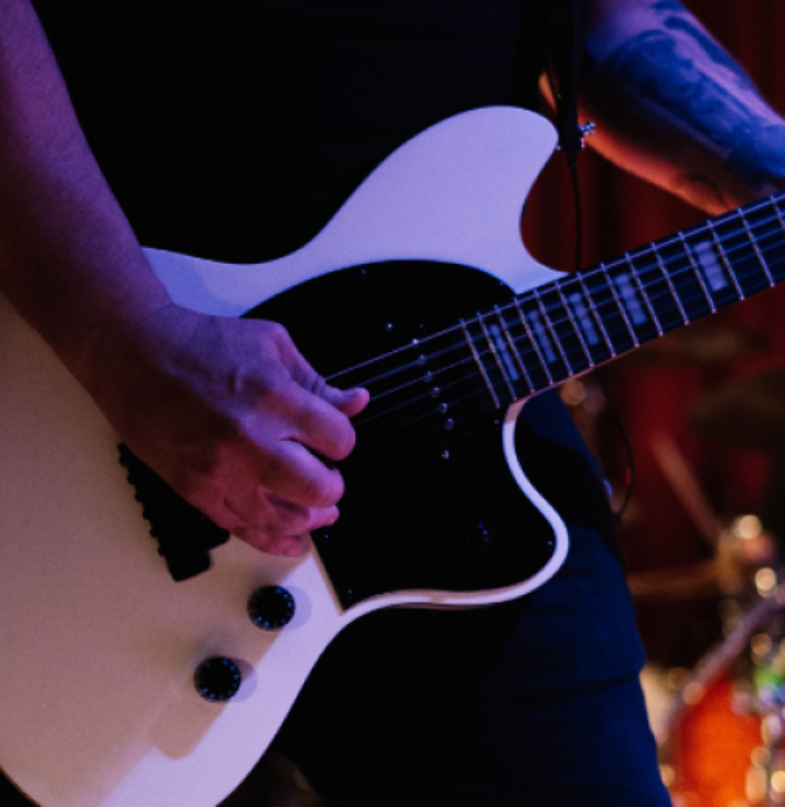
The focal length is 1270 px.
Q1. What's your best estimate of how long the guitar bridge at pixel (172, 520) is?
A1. 82 mm

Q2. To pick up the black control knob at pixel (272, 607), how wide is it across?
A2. 26 mm

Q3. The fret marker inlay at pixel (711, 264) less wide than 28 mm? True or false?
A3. true

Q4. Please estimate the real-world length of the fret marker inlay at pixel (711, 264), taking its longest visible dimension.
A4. 33 mm

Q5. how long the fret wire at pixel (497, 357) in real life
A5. 56 mm

